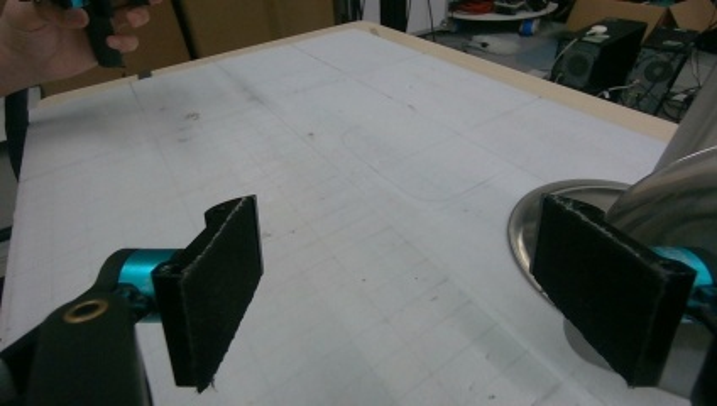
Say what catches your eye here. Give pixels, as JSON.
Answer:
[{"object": "shiny spoon bowl", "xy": [677, 181]}]

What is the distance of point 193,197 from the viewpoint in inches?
12.18

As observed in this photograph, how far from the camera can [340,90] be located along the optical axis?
457 mm

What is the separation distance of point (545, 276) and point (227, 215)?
3.20 inches

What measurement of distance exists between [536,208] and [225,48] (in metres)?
1.844

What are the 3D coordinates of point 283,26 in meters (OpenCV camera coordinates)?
(-0.381, -0.895, 1.861)

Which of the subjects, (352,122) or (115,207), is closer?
(115,207)

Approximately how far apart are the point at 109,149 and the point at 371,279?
32.5 cm

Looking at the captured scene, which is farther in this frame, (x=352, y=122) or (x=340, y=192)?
(x=352, y=122)

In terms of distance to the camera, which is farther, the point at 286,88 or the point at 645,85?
the point at 645,85

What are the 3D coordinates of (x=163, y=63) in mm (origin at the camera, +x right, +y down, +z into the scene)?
(-933, -665, 1748)

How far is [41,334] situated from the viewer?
55 mm

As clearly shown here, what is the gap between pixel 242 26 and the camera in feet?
5.766

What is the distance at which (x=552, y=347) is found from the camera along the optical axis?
190mm

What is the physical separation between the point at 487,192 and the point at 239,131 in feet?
0.857

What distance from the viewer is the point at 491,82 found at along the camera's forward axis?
1.476 ft

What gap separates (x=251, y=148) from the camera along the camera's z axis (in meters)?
0.365

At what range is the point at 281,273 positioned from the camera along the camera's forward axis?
239mm
